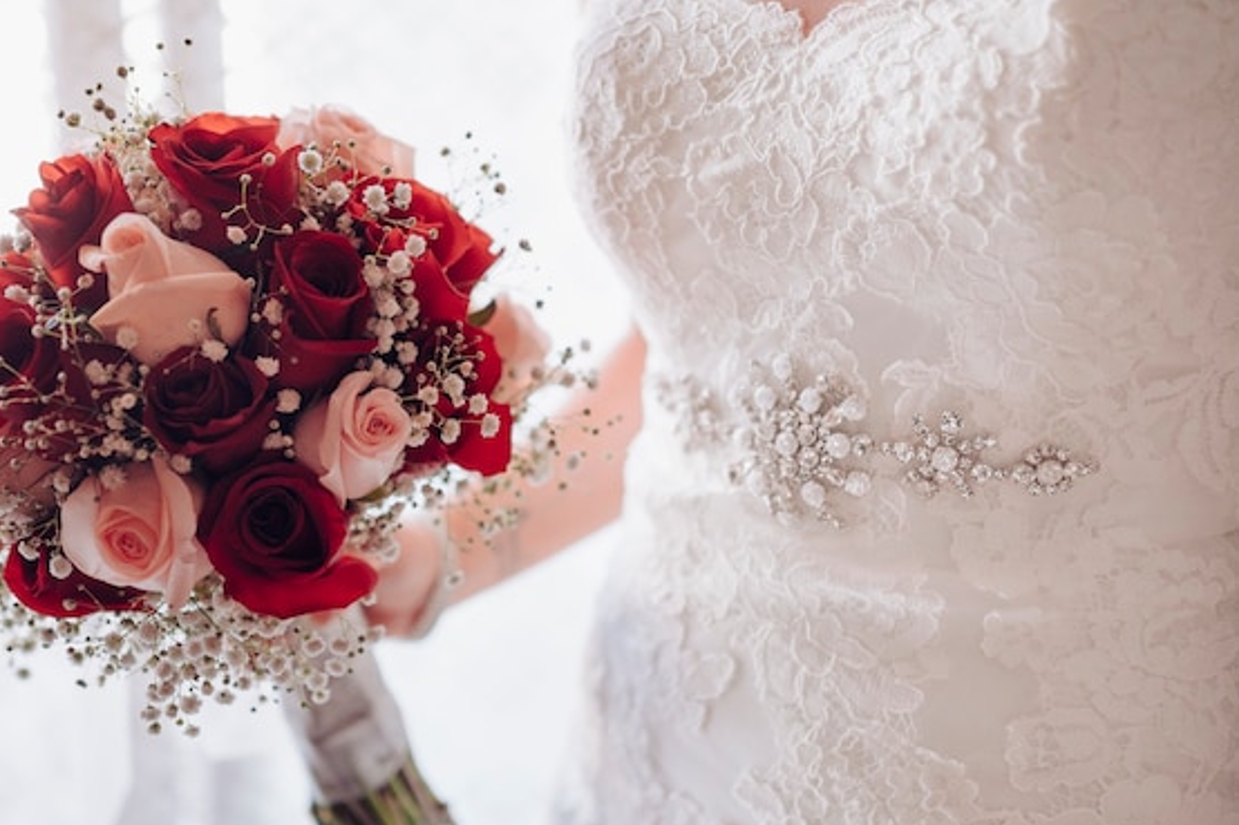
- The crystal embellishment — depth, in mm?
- Approximately 871 millimetres.
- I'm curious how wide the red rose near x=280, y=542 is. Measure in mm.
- It measures about 72 millimetres.
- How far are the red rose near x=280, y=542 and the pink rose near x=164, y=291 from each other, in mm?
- I get 109 millimetres.
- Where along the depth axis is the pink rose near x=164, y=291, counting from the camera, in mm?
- Roughly 760 millimetres from the viewpoint.
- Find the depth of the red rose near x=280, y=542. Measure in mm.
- That's 778 millimetres.
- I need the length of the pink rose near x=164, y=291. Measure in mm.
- It's about 71 millimetres long.
